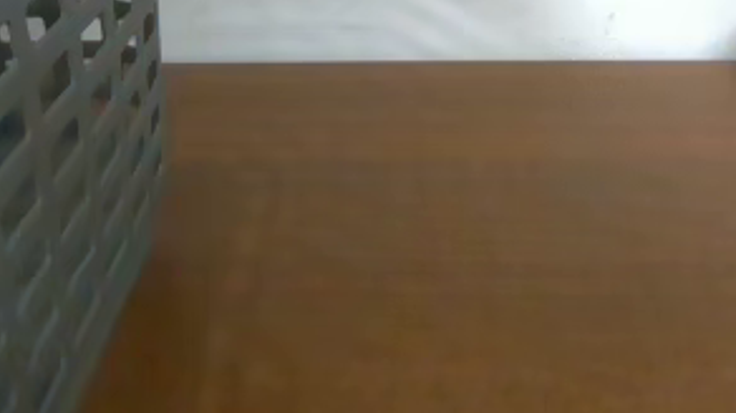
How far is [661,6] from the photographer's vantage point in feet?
1.952

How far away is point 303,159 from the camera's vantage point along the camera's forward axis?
1.634ft

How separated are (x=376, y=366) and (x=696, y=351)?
13.6 centimetres

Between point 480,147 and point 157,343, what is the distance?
0.766ft

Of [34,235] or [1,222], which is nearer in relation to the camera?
[1,222]

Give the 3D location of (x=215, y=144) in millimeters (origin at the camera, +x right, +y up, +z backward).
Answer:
(-96, 39, -517)

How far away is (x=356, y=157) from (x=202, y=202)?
0.321 feet

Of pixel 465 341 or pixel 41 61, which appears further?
pixel 465 341

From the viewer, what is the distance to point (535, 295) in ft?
1.261

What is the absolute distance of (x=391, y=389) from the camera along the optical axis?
0.338m

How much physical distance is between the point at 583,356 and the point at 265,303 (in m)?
0.145

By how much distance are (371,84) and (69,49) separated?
334mm

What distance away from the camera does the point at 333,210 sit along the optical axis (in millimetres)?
451

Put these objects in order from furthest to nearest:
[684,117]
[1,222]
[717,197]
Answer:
[684,117], [717,197], [1,222]

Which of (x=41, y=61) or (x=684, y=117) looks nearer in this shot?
(x=41, y=61)

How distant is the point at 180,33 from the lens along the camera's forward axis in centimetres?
63.4

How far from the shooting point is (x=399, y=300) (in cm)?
38.4

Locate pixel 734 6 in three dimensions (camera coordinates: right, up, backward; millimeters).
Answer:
(271, 148, -591)

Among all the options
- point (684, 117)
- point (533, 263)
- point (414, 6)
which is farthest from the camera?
point (414, 6)

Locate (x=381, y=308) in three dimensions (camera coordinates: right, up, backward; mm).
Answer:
(6, -47, -380)

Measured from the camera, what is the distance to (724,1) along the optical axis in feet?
1.932

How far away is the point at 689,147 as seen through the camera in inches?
19.47

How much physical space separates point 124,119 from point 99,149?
1.19 inches
